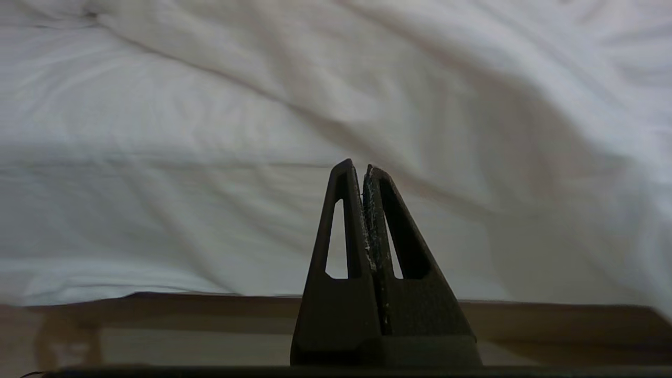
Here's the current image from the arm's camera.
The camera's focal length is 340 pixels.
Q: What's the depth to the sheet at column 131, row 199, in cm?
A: 41.1 cm
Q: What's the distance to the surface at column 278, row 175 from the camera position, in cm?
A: 37.7 cm
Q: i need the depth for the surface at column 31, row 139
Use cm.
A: 38.0 cm
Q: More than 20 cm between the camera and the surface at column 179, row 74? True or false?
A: True
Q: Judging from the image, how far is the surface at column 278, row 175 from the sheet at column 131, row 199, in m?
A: 0.190 m
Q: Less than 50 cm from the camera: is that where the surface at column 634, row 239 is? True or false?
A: True
